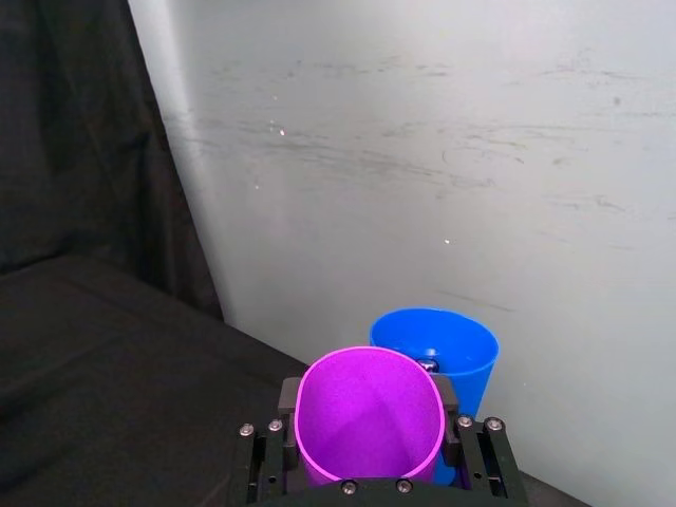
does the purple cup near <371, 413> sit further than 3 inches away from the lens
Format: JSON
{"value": true}

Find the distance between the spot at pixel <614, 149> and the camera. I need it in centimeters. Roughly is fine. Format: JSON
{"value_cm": 46}

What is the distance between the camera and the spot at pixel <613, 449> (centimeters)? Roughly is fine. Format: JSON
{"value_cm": 60}

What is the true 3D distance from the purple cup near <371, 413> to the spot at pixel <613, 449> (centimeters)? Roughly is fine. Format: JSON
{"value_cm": 62}

